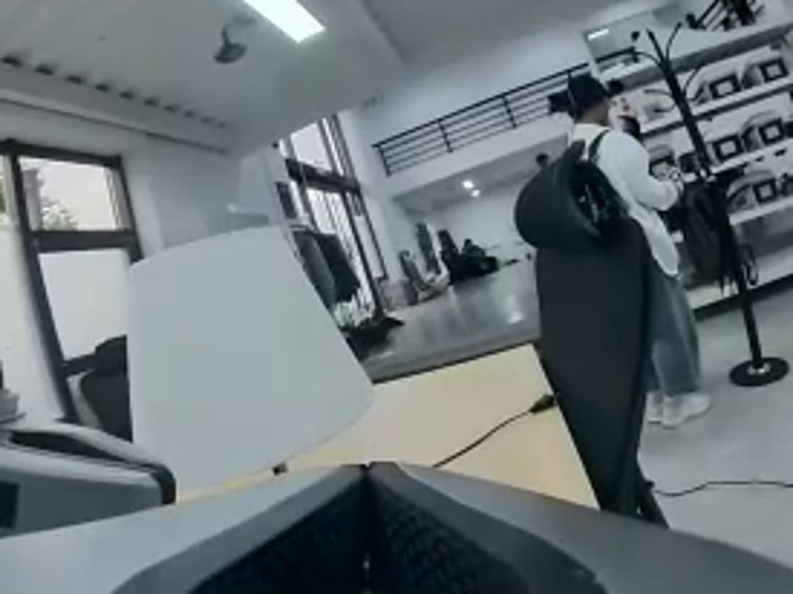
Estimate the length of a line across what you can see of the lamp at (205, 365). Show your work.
Physical size: about 16.6 cm
Edge pixels: (134, 404), (322, 303)
Size in pixels = sqrt((322 - 134)^2 + (404 - 303)^2) = 213 px
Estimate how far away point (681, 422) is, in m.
1.587
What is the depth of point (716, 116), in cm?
255.0
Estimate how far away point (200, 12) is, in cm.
238.4
